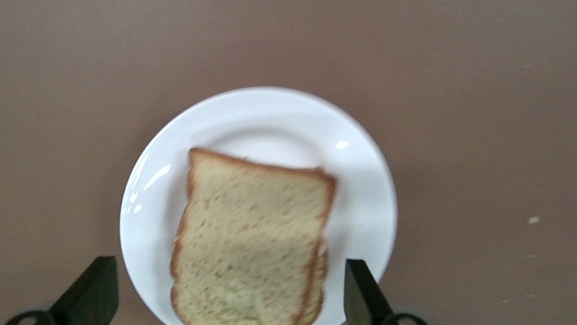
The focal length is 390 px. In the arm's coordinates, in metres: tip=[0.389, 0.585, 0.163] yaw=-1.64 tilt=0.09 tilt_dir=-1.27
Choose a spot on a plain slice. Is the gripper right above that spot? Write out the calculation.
Plain slice: pixel (254, 218)
Where the gripper would land: (230, 191)
Offset right in the image ≈ 0.017 m
Offset up in the image ≈ -0.021 m
Image right, in the arm's axes = (cos(yaw), sin(yaw)) = (cos(-1.64), sin(-1.64)) = (-0.069, -0.998)
Image up, in the arm's axes = (-sin(yaw), cos(yaw)) = (0.998, -0.069)
Move = offset right * image right + offset up * image up = 0.017 * (-0.069, -0.998) + (-0.021) * (0.998, -0.069) = (-0.022, -0.016) m
Target = tip + move = (0.389, 0.585) + (-0.022, -0.016) = (0.367, 0.569) m
Distance to move = sqrt((-0.022)^2 + (-0.016)^2) = 0.027 m
Lined up (within 0.02 m)? 0.027 >= 0.02, so no
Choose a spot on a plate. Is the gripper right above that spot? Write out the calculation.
Plate: pixel (283, 126)
Where the gripper would land: (230, 191)
Offset right in the image ≈ 0.045 m
Offset up in the image ≈ 0.047 m
Image right, in the arm's axes = (cos(yaw), sin(yaw)) = (cos(-1.64), sin(-1.64)) = (-0.069, -0.998)
Image up, in the arm's axes = (-sin(yaw), cos(yaw)) = (0.998, -0.069)
Move = offset right * image right + offset up * image up = 0.045 * (-0.069, -0.998) + 0.047 * (0.998, -0.069) = (0.044, -0.048) m
Target = tip + move = (0.389, 0.585) + (0.044, -0.048) = (0.433, 0.537) m
Distance to move = sqrt(0.044^2 + (-0.048)^2) = 0.065 m
Lined up (within 0.02 m)? 0.065 >= 0.02, so no
